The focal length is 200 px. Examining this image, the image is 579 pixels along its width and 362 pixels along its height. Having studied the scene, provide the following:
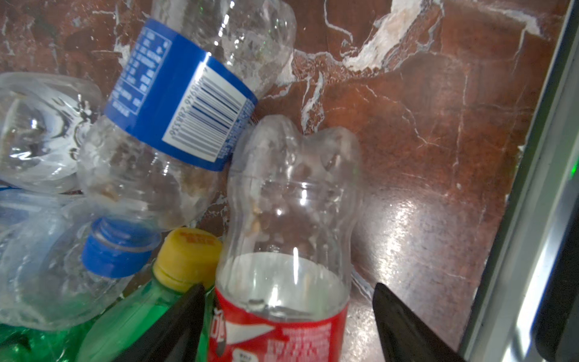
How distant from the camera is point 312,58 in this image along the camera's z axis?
129 mm

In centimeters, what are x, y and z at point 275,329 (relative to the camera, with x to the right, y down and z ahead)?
(-0.4, 4.7, 6.9)

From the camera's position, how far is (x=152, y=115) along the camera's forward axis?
0.079 meters

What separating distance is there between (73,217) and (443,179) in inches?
7.98

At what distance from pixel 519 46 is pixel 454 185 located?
7.8cm

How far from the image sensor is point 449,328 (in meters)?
0.114

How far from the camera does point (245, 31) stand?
8.3 cm

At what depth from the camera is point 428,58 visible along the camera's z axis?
0.385 ft

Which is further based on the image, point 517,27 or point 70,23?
point 70,23

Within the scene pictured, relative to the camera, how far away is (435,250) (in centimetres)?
11.6

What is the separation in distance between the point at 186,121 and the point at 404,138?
0.380 ft

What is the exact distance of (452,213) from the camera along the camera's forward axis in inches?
4.51

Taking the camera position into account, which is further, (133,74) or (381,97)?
(381,97)

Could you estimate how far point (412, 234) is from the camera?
0.118m

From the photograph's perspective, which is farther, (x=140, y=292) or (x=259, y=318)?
(x=140, y=292)

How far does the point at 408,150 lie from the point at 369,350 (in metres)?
0.113

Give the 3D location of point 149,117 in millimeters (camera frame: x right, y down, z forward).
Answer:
(-54, -23, 79)

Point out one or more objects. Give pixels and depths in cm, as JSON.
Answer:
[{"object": "red label", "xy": [280, 339], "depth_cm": 6.9}, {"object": "red-brown marble tabletop", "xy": [439, 125], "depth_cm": 11.6}, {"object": "yellow cap", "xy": [188, 258], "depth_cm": 9.4}]
